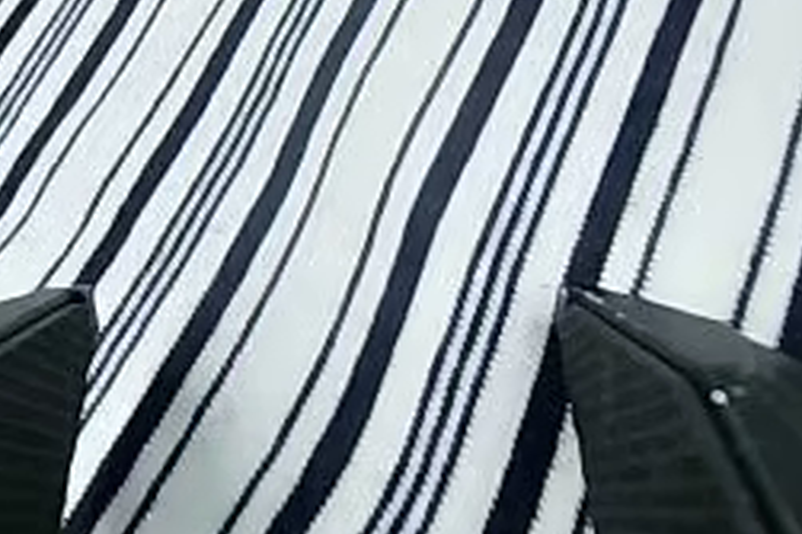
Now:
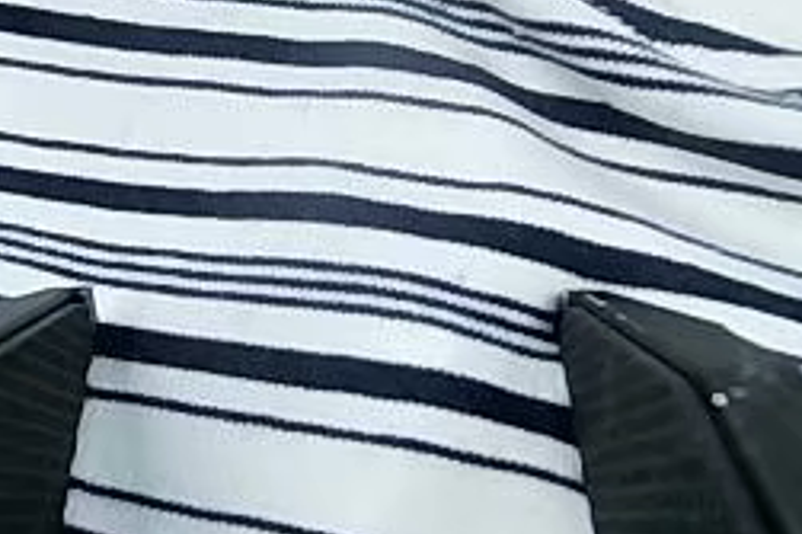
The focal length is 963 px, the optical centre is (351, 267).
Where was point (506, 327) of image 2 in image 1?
moved
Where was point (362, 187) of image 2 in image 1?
moved
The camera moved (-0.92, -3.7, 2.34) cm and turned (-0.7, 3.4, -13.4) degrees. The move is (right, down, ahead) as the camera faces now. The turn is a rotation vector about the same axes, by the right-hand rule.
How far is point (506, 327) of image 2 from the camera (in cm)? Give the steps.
Match in image 1: it moved, so can't triangulate
Estimated depth ≈ 9.9 cm
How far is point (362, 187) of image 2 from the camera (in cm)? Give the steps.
Match in image 1: it moved, so can't triangulate
Estimated depth ≈ 11.0 cm
